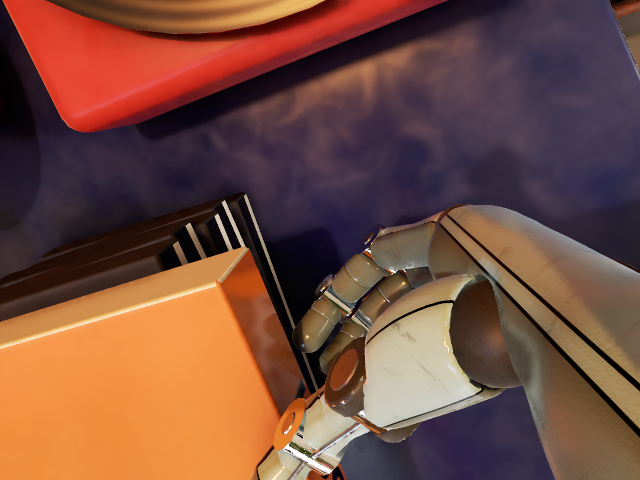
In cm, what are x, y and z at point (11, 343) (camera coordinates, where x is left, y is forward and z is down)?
(11.7, 17.8, 3.9)

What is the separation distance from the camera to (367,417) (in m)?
0.129

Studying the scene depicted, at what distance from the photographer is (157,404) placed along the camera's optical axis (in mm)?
177

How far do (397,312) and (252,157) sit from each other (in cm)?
20.6

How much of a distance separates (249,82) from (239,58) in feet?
0.247

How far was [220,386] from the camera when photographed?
0.559 feet

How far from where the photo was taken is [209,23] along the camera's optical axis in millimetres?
192

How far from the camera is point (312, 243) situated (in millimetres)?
315

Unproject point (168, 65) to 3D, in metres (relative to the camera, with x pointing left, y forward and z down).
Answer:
(0.069, 0.215, -0.080)

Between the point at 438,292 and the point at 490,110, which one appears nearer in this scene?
the point at 438,292

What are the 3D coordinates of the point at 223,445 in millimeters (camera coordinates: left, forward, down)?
(37, 179, 79)

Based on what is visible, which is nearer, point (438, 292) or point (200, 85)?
point (438, 292)

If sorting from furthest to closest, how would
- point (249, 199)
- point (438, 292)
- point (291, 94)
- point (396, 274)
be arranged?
point (249, 199) > point (291, 94) > point (396, 274) > point (438, 292)

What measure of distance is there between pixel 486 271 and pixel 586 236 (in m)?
0.219

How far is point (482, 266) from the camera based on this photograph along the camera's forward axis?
110 mm

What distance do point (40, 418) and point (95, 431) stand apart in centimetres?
2.3

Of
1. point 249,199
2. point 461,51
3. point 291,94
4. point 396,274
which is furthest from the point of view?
point 249,199

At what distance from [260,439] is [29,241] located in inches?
10.47

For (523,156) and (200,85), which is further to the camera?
(523,156)

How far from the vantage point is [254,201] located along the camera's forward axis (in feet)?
1.019

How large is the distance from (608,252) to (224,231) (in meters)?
0.233

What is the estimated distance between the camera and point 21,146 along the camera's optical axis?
0.321 m

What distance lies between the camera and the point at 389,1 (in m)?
0.197
